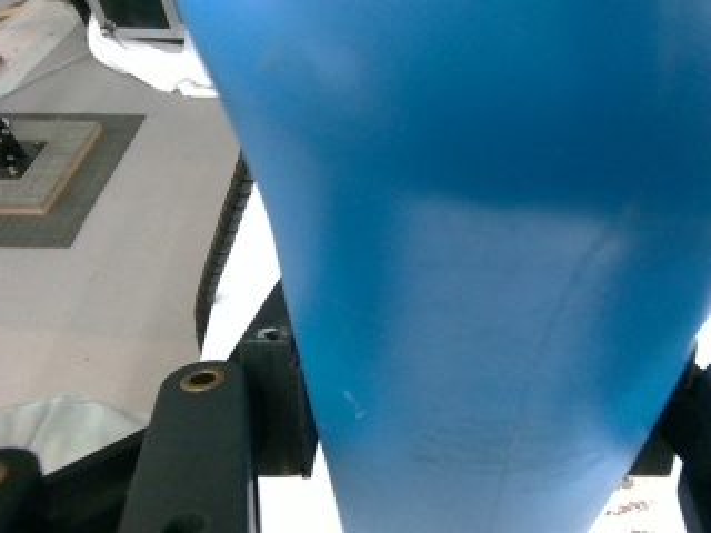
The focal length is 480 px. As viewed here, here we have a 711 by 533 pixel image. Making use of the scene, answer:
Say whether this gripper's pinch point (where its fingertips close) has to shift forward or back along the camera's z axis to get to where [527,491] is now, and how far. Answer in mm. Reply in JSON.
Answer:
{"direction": "back", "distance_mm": 39}

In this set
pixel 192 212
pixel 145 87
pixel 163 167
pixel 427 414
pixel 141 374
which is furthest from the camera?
pixel 145 87

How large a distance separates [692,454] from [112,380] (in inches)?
44.76

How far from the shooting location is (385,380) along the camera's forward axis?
0.194 feet

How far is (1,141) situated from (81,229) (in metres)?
0.363

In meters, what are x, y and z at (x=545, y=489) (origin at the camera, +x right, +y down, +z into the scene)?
(0.029, 0.034, 0.072)

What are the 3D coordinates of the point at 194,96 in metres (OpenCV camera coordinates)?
(-0.550, -0.585, 1.710)

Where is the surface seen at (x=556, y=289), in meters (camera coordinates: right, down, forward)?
(0.019, 0.002, 0.044)

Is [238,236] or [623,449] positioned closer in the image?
[623,449]

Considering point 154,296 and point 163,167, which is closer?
point 154,296

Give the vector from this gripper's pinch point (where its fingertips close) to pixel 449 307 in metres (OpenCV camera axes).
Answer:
(-0.009, -0.004, -0.063)

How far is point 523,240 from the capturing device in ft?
0.134

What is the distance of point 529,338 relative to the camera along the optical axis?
4.9 centimetres

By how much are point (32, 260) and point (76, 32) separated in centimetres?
125.4

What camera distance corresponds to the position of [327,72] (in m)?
0.035

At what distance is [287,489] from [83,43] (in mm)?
2229

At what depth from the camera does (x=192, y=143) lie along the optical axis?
5.052 ft

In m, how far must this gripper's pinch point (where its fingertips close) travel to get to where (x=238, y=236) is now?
0.286

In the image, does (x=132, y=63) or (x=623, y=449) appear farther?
(x=132, y=63)

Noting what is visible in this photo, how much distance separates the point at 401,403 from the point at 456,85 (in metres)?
0.041

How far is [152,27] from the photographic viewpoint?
1746 mm

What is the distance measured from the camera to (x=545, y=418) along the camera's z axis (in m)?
0.059

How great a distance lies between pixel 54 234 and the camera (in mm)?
1308

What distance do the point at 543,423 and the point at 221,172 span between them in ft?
4.850

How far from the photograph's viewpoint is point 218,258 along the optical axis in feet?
1.158

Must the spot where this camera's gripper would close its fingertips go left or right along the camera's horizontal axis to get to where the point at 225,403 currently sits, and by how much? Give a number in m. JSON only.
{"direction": "left", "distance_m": 0.037}

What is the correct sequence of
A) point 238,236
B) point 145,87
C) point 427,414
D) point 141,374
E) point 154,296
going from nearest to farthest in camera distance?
point 427,414 < point 238,236 < point 141,374 < point 154,296 < point 145,87
